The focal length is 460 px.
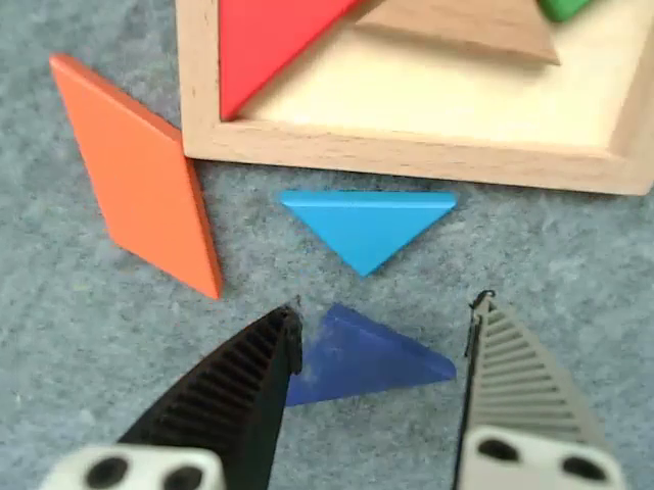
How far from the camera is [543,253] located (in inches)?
5.55

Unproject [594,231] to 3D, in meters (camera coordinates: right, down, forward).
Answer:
(0.079, -0.004, 0.138)

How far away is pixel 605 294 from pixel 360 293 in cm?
7.8

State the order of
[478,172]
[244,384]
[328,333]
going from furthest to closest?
[328,333], [478,172], [244,384]

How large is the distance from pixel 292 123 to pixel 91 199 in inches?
2.48

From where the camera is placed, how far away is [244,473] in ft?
0.27

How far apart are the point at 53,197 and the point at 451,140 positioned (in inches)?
4.39

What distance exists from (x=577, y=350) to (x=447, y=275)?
0.06 m

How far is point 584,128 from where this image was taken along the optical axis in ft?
0.40

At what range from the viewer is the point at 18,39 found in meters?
0.11

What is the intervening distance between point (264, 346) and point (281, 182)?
0.05m

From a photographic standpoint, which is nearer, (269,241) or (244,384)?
(244,384)

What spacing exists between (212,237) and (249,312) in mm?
29

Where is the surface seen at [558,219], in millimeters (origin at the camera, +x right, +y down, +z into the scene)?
(68, -7, 136)

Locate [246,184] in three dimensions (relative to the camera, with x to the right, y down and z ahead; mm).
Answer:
(-23, -17, 130)

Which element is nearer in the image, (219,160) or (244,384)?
(244,384)

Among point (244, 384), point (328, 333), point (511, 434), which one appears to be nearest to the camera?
point (511, 434)

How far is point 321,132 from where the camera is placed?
0.12 m

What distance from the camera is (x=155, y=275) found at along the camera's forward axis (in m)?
0.14

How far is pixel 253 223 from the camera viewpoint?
13.6cm

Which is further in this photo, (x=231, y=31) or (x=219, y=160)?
(x=219, y=160)

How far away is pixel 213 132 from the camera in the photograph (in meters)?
0.12

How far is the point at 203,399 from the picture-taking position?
0.09 metres
